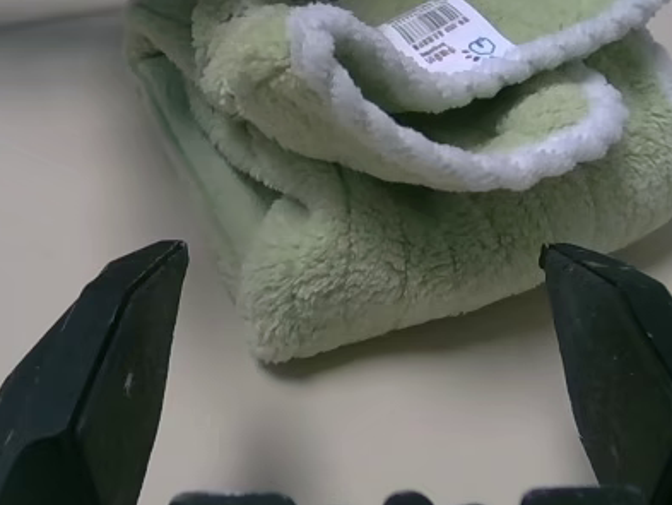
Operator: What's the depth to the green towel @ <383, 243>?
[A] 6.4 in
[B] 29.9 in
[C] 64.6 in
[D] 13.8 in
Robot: A
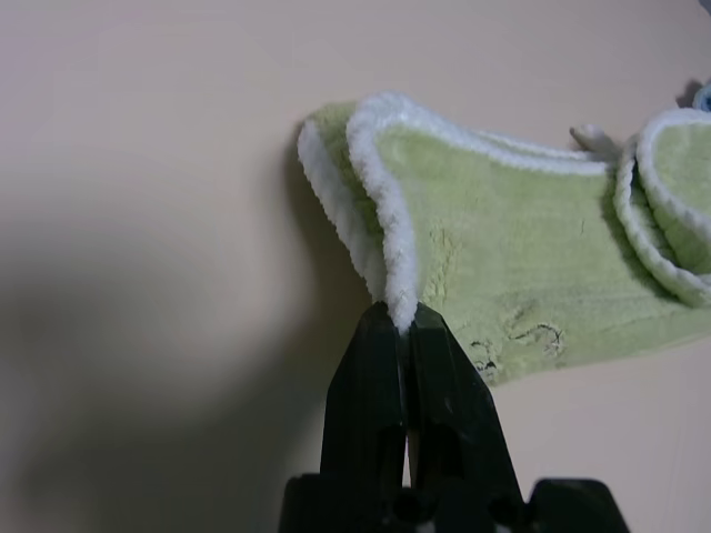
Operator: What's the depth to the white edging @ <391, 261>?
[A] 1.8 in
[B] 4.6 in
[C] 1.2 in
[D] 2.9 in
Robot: B
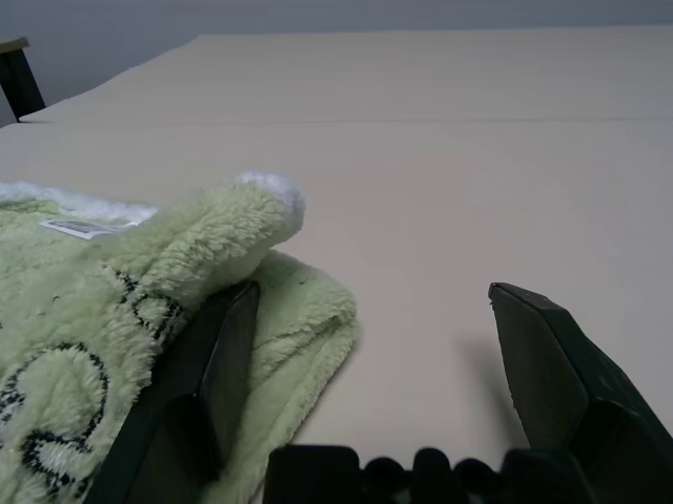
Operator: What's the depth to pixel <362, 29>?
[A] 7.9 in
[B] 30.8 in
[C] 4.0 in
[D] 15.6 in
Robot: B
